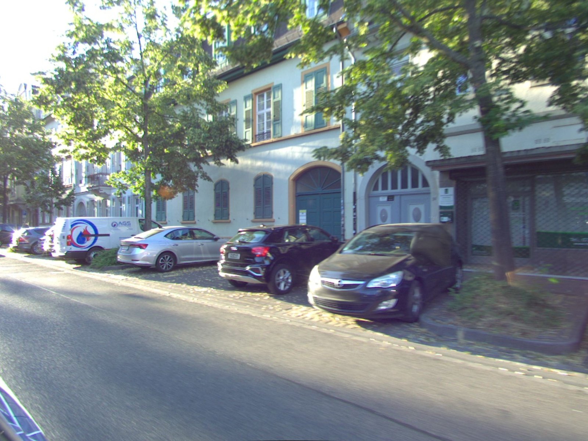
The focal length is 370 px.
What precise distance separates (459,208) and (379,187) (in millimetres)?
3769

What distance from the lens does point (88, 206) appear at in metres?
31.6

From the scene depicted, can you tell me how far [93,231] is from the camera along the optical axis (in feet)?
48.0

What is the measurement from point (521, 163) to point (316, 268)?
758 centimetres

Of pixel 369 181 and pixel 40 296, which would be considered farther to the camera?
pixel 369 181

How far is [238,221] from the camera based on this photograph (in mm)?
18372

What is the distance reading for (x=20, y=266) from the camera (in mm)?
14842

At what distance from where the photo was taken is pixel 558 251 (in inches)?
374

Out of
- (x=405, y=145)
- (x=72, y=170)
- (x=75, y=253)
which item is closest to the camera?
(x=405, y=145)

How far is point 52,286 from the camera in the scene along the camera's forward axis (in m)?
9.92

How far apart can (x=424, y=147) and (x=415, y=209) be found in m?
3.19

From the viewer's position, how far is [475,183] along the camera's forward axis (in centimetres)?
1159

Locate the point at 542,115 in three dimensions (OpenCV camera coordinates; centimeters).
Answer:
(389, -160, 573)

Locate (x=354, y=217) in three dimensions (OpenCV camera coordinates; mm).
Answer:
(2272, -129, 13720)

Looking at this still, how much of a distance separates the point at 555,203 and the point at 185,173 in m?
13.0

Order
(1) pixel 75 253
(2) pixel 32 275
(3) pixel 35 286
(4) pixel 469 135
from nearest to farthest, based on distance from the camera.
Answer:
(3) pixel 35 286 < (4) pixel 469 135 < (2) pixel 32 275 < (1) pixel 75 253

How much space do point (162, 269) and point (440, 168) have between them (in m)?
8.97

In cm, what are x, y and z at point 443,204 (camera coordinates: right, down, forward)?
(470, -48, 1149)

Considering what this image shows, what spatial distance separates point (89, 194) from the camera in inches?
1162

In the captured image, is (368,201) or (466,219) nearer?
(466,219)

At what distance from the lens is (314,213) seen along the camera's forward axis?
610 inches

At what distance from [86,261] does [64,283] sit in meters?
4.40

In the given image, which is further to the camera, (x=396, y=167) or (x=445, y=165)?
(x=445, y=165)
